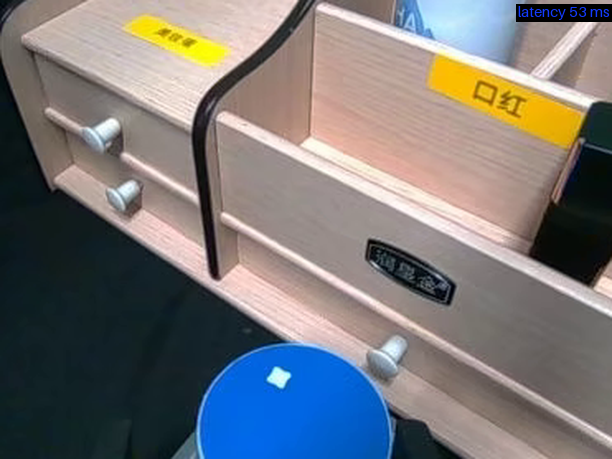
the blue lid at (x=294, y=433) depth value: 179 millimeters
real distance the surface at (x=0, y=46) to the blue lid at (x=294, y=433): 198 millimeters
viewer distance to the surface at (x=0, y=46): 259 millimeters
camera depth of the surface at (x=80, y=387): 242 millimeters
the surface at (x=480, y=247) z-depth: 178 millimeters
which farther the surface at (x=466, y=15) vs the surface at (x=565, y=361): the surface at (x=466, y=15)
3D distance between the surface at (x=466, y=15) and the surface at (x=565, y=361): 113 millimeters
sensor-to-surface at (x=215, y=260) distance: 265 millimeters
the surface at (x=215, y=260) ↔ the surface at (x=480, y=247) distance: 121 millimeters
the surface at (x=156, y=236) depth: 290 millimeters
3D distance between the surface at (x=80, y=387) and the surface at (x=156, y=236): 77 millimeters
